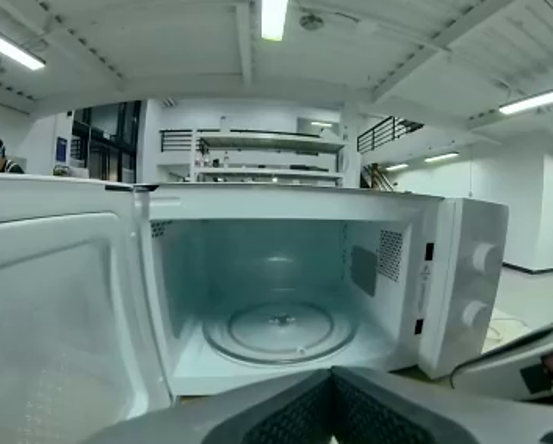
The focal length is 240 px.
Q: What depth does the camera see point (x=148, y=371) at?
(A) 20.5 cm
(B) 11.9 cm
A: (A) 20.5 cm
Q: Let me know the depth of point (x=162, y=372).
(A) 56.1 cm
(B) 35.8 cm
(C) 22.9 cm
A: (C) 22.9 cm
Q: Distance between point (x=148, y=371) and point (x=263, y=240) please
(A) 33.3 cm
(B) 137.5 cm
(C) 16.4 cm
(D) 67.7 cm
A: (A) 33.3 cm
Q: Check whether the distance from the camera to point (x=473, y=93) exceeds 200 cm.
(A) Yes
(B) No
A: (A) Yes
